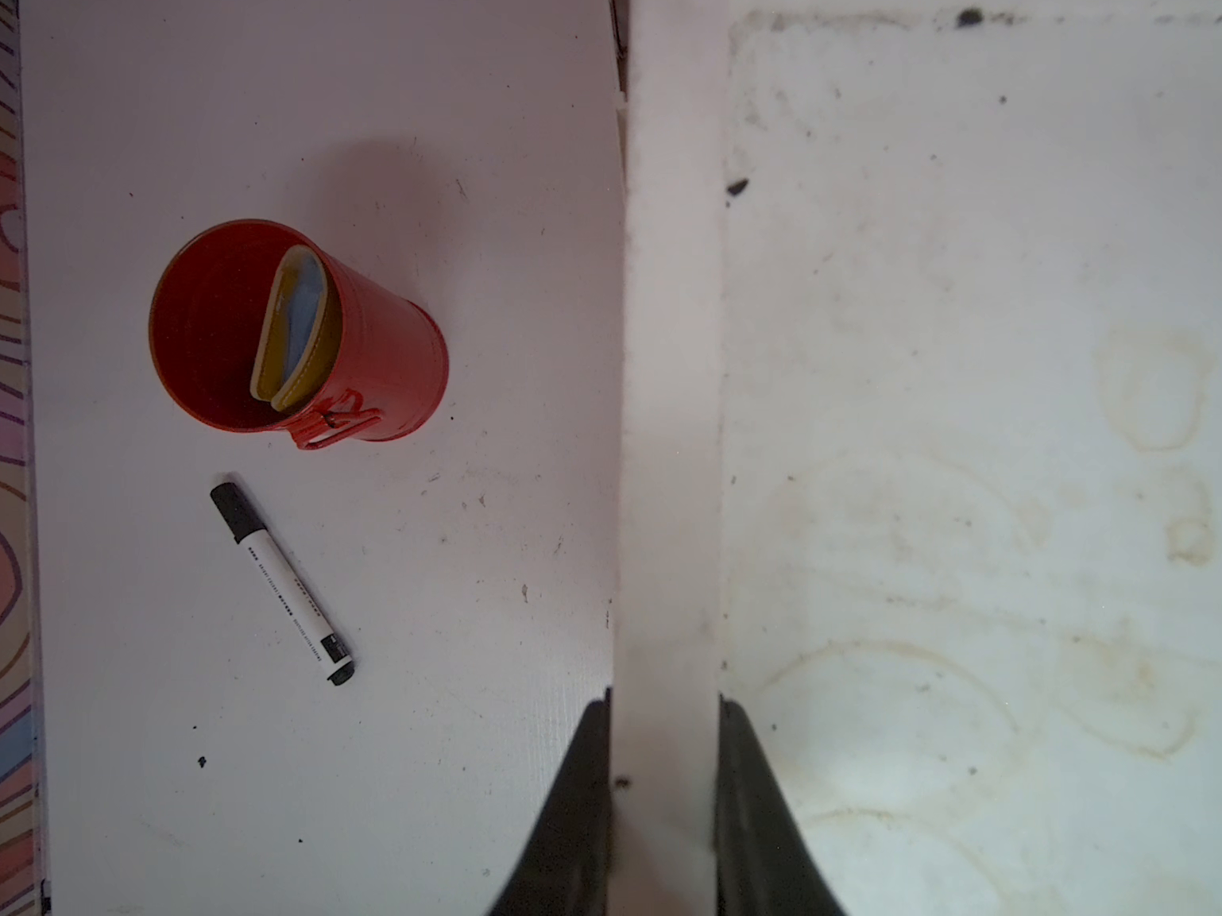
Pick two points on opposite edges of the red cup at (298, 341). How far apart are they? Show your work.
Real size ≈ 8.7 cm
Endpoints: (243, 431), (346, 266)
Size in pixels = √((346 − 243)² + (431 − 266)²) = 195 px
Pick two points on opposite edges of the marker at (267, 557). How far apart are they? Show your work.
Real size ≈ 14.9 cm
Endpoints: (220, 483), (347, 680)
Size in pixels = √((347 − 220)² + (680 − 483)²) = 234 px
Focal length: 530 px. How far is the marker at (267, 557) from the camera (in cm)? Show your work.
Distance from the camera = focal length × real size ÷ size in pixels = 530 × 14.9 ÷ 234 = 33.7 cm
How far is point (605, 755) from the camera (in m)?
0.080
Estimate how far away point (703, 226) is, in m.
0.072
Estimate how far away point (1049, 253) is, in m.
0.106
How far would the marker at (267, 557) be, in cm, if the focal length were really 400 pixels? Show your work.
Distance from the camera = focal length × real size ÷ size in pixels = 400 × 14.9 ÷ 234 = 25.5 cm
